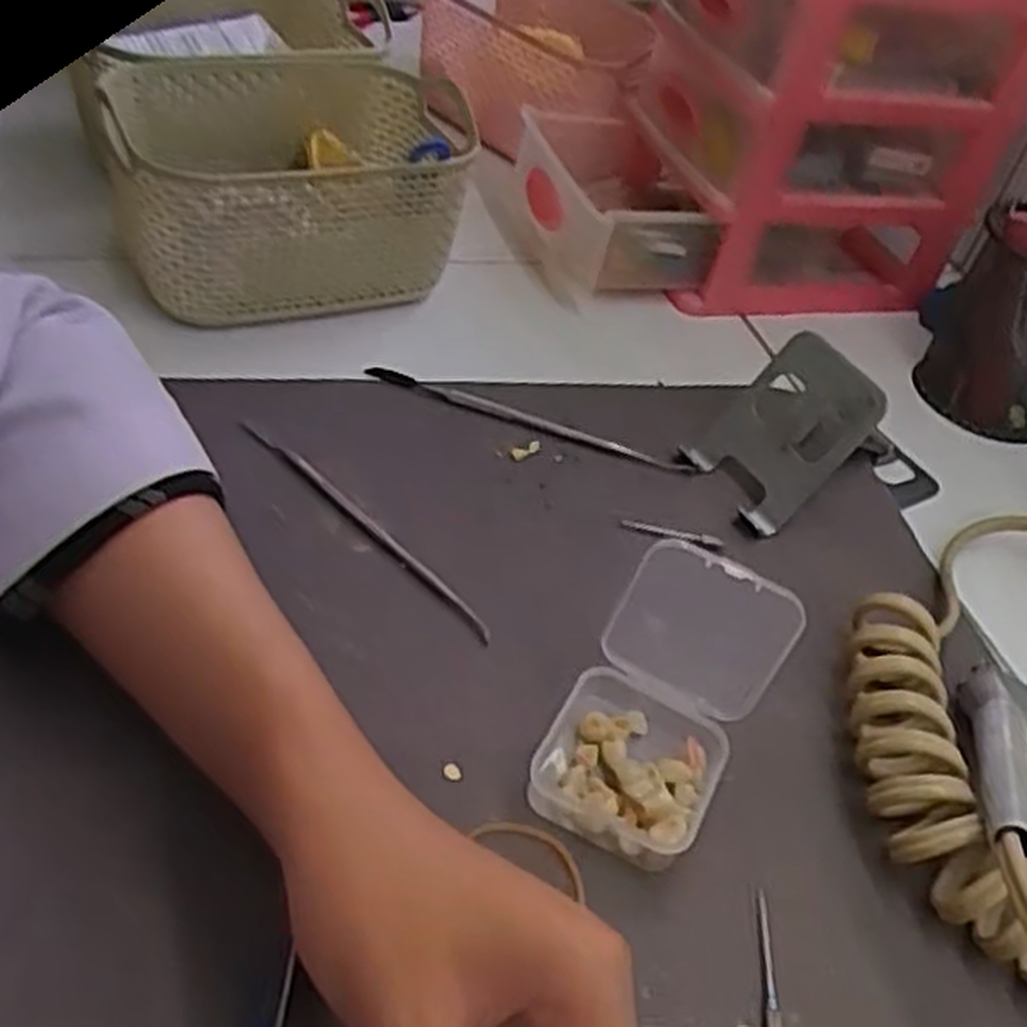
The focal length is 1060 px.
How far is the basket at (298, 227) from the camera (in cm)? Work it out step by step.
Opposite edges: (105, 157), (476, 157)
Real size ≈ 18.7 cm
Size in the image = 476 − 105 = 371 px
Distance from the camera = focal length × real size / size in the image = 1060 × 18.7 / 371 = 53.4 cm
